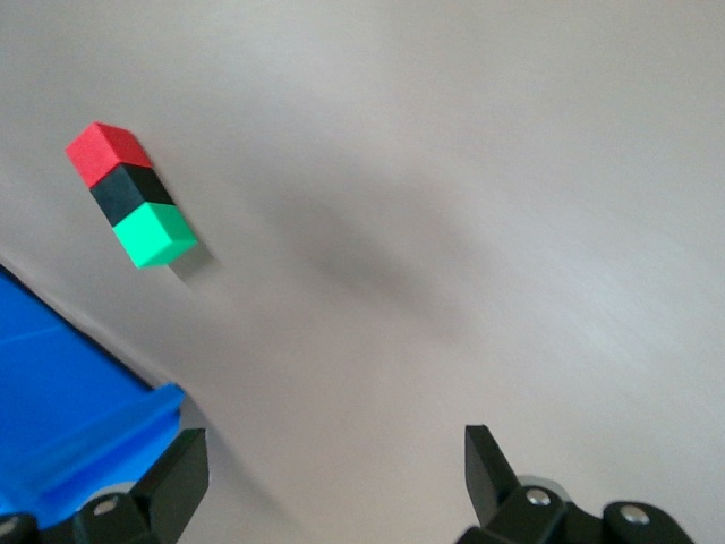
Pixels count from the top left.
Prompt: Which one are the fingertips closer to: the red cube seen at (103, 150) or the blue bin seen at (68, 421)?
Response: The blue bin.

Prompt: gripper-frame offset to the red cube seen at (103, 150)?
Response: 17.5 cm to the left, 13.0 cm up and 16.6 cm forward.

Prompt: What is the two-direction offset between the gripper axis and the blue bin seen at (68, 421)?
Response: 18.3 cm to the left and 5.0 cm down.

